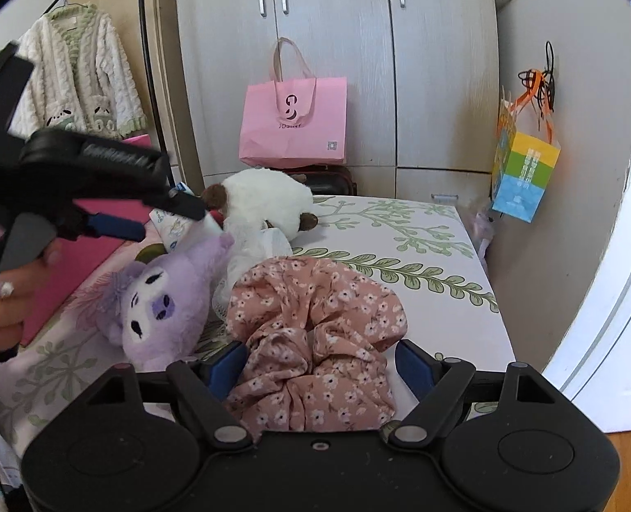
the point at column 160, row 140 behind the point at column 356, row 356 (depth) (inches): 25.9
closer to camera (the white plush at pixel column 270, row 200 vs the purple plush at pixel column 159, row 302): purple plush
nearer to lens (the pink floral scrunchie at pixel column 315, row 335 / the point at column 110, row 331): pink floral scrunchie at pixel column 315, row 335
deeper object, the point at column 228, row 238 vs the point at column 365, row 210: point at column 365, row 210
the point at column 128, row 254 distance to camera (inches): 11.4
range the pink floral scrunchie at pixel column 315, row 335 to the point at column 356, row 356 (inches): 0.7
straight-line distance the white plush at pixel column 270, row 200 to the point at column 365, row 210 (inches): 5.1
